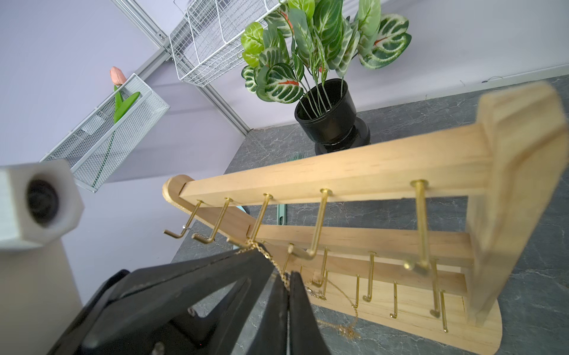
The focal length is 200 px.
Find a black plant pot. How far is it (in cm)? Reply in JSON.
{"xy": [336, 131], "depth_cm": 29.9}
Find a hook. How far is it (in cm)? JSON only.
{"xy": [216, 227], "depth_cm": 13.8}
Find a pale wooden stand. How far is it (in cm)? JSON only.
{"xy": [498, 160], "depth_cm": 5.8}
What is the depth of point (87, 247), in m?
0.540
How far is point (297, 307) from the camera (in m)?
0.072
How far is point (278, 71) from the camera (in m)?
0.280
